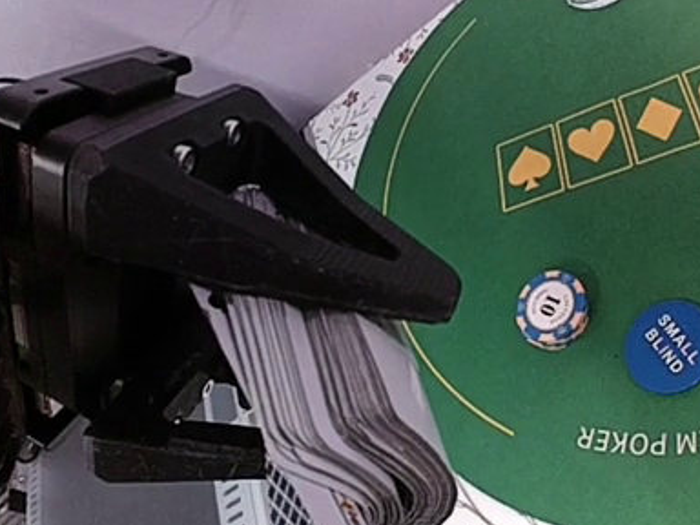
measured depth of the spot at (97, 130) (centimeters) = 11.5
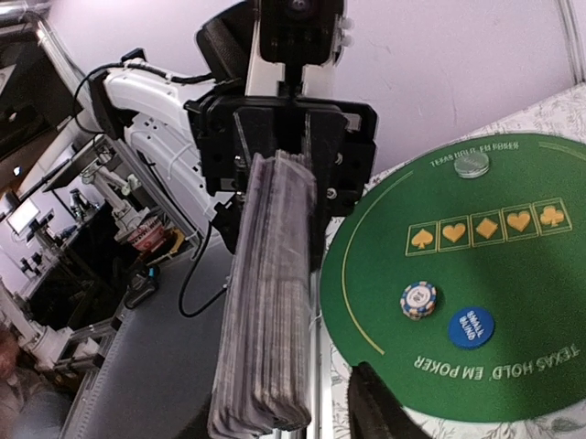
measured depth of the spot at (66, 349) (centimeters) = 69.5
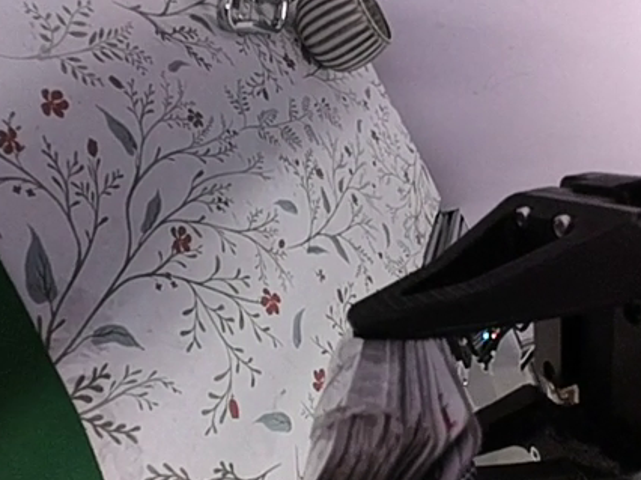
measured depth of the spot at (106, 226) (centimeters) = 22.2
